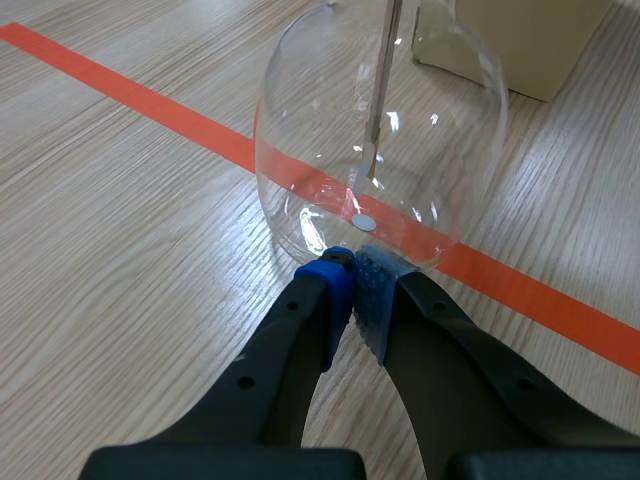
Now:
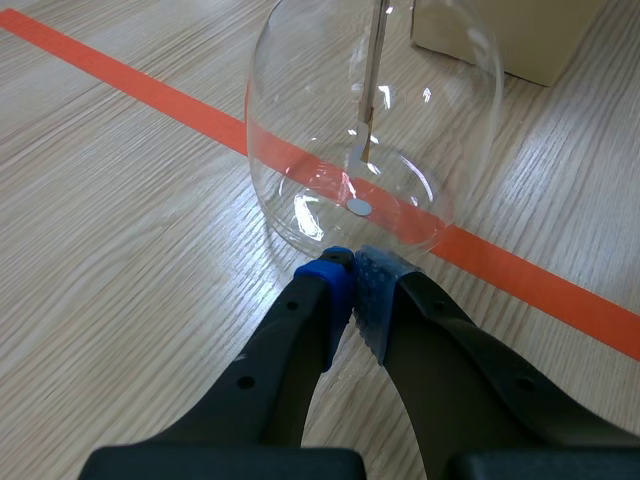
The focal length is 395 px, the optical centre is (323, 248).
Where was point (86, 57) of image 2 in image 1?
[91, 71]
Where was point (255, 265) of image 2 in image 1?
[262, 281]
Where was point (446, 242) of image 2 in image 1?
[450, 258]
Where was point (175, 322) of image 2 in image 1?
[183, 339]
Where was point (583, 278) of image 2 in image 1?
[585, 294]
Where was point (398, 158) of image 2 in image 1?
[401, 173]
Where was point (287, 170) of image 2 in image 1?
[292, 186]
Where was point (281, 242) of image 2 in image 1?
[287, 258]
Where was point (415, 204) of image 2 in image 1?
[419, 220]
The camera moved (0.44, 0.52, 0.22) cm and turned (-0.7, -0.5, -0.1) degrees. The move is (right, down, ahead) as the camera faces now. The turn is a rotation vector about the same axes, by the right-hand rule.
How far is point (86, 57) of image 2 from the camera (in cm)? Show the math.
Match in image 1: (91, 71)
Lens distortion: small
With the camera's turn undone = (91, 71) rotated by (0.7, 0.5, 0.1) degrees = (95, 66)
Shift in x = 95 − 86 = 9 px, too small to triangulate
Depth by eye ≈ 25.8 cm
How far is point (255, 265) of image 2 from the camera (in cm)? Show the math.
Match in image 1: (262, 281)
Lens distortion: small
With the camera's turn undone = (262, 281) rotated by (0.7, 0.5, 0.1) degrees = (266, 276)
Shift in x = 266 − 255 = 11 px
Pixels from centre = 266 − 323 = -57 px
Depth = (focal length × move right − pixels from centre × move ahead) ÷ shift = (395 × 0.44 − (-57) × 0.22) ÷ 11 = (173.8 − (-12.54)) ÷ 11 = 186.34 ÷ 11 = 16.9 cm
